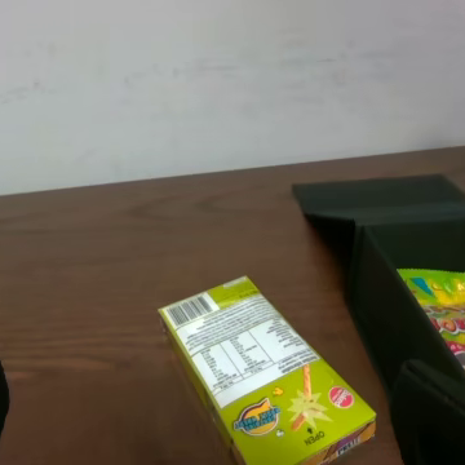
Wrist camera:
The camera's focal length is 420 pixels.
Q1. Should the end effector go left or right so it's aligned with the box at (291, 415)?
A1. Right, judging by the image.

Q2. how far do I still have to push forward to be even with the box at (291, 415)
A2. Roughly 10.0 cm ahead of the tips.

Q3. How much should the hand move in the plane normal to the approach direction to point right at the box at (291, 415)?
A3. Move the gripper 5.5 cm right and 12.8 cm down.

